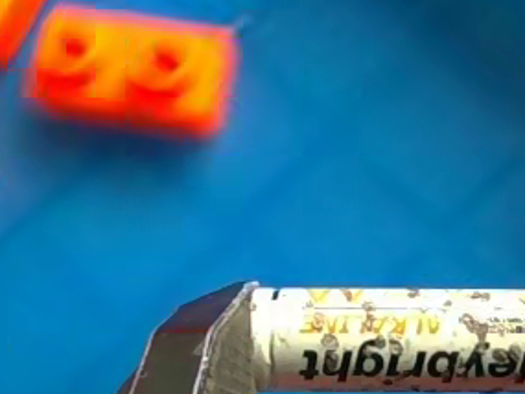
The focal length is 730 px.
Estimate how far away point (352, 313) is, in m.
0.099
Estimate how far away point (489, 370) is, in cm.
9.8
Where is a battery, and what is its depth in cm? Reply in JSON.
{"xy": [431, 337], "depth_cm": 9.7}
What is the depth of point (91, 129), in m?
0.132
